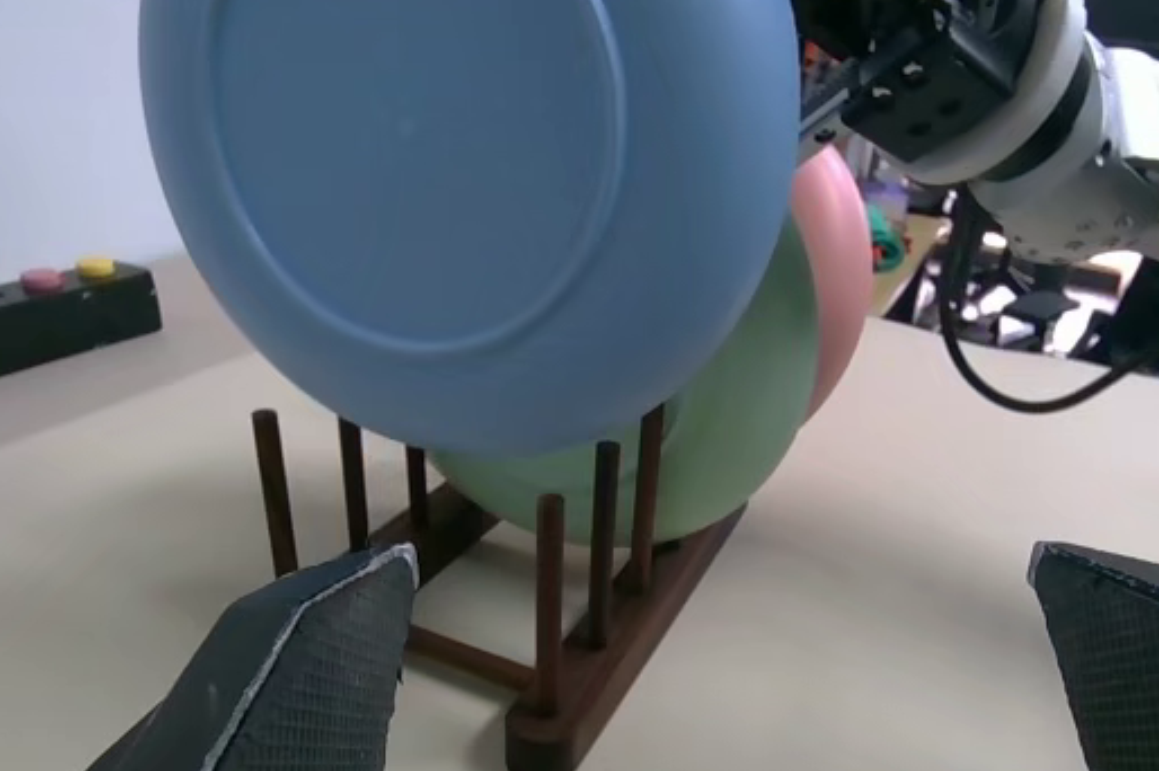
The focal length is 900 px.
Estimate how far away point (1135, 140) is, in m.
0.267
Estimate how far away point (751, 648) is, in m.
0.335
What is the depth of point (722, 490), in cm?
32.8
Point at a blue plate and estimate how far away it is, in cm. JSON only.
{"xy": [600, 109], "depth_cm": 17.8}
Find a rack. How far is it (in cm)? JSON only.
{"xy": [585, 668], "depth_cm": 29.5}
